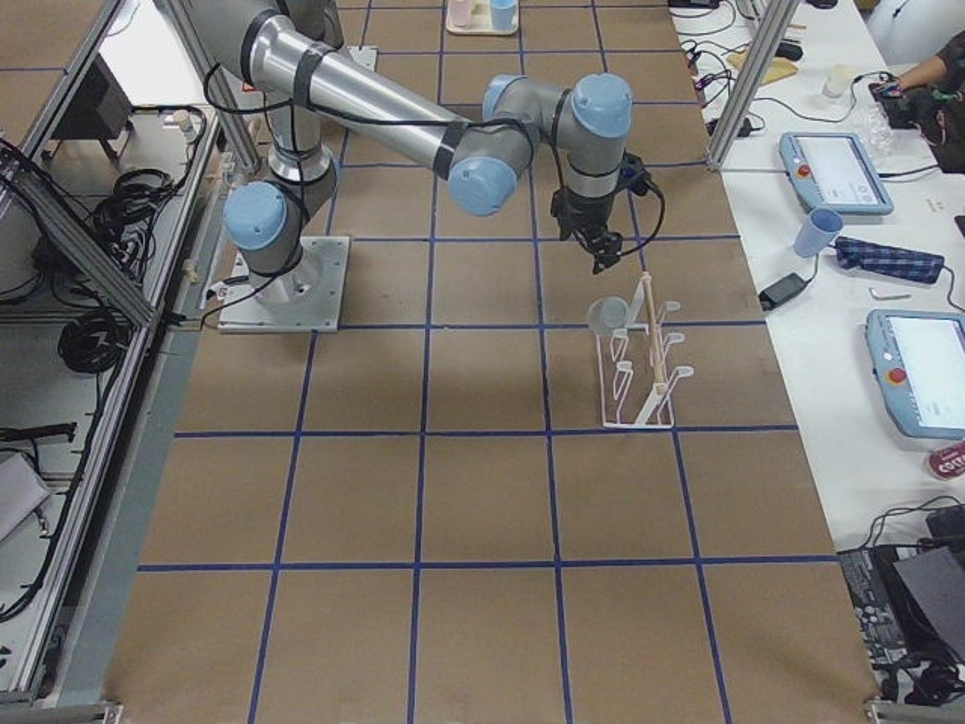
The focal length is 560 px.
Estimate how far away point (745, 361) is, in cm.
113.0
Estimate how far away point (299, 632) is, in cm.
89.4
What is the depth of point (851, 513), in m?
1.055
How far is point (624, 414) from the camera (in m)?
1.075
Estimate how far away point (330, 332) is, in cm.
117.5
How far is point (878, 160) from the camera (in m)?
1.514
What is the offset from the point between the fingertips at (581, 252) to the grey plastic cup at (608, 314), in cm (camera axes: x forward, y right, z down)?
4.1, 5.7, 10.5
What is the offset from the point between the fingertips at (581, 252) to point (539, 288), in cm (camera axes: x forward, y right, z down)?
25.3, -4.8, 3.4
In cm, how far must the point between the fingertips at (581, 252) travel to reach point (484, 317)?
29.1
